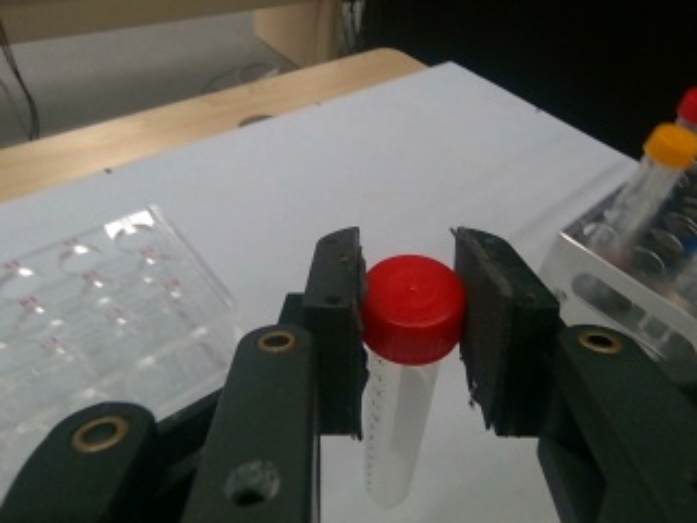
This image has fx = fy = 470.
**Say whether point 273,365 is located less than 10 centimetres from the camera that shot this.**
Yes

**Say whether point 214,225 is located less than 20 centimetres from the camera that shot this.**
No

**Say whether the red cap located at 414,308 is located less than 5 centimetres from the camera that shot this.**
No

